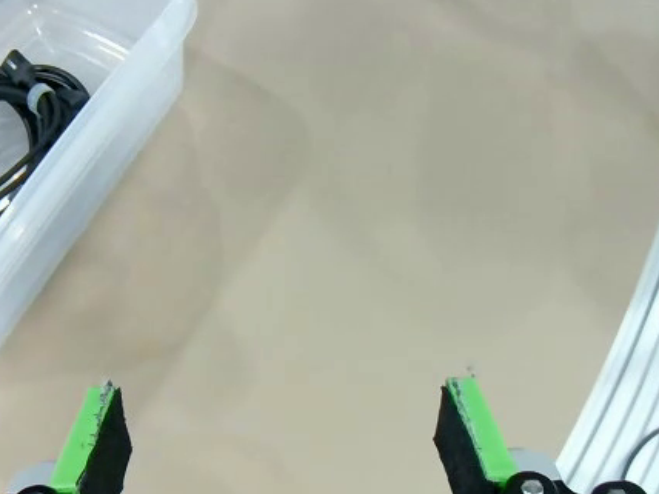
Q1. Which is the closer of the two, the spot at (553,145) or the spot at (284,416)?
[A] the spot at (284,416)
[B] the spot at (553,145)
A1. [A]

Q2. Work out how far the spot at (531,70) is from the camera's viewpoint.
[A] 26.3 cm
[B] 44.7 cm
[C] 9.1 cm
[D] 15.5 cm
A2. [B]

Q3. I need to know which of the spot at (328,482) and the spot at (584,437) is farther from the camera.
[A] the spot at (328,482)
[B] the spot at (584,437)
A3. [B]

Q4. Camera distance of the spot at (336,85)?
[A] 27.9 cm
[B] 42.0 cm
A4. [B]

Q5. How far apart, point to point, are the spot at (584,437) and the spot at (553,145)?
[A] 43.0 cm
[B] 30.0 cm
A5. [B]

